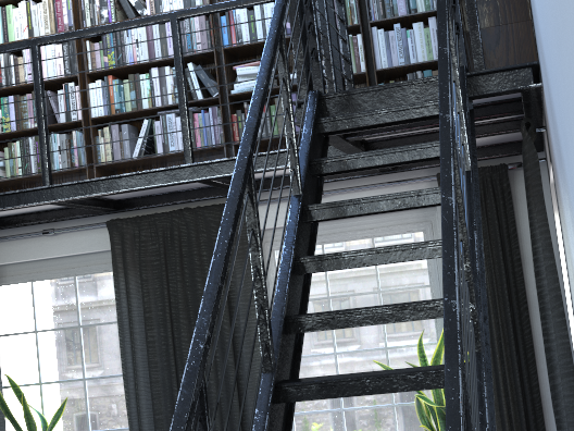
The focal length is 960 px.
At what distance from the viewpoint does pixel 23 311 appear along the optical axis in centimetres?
650

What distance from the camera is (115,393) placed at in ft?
20.7

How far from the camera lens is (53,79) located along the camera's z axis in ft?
19.8

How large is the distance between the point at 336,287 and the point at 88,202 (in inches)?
62.6

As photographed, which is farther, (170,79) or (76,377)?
(76,377)

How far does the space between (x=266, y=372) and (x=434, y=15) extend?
3.43 m

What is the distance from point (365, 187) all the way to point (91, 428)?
2.41 meters

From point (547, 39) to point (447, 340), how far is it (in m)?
0.86

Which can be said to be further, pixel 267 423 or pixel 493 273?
pixel 493 273

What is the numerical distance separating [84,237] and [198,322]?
421 cm

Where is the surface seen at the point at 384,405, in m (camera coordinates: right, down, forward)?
(0.59, 1.14, 5.82)

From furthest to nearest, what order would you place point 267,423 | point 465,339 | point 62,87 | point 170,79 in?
point 62,87 > point 170,79 > point 267,423 > point 465,339

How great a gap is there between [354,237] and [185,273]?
107 cm

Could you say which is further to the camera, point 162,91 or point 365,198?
point 162,91

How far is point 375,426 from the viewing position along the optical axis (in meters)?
5.84

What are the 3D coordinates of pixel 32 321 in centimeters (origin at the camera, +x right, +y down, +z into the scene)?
(-170, 71, 648)

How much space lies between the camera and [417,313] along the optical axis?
8.98 feet

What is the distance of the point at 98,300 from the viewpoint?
6.36 metres

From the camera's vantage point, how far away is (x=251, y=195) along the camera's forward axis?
266 centimetres

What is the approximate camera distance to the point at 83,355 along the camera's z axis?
6.35 m

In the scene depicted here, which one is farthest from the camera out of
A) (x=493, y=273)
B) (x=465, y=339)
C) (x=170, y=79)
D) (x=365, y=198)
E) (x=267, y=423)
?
(x=170, y=79)

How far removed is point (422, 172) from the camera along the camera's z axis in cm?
570

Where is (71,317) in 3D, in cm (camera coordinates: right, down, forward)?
(-142, 67, 641)
